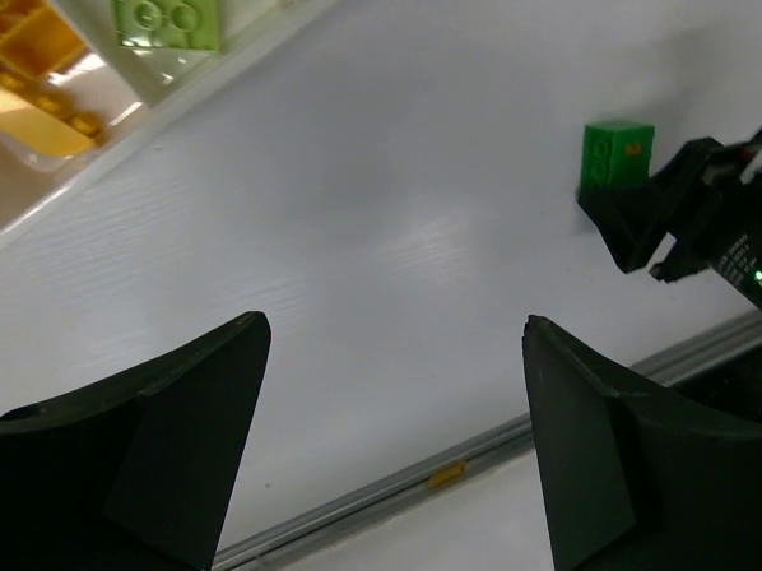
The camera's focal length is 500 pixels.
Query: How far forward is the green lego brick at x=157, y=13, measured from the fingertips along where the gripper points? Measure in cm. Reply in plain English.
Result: That'd be 17.0 centimeters.
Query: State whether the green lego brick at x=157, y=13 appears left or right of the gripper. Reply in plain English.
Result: Going by the photo, left.
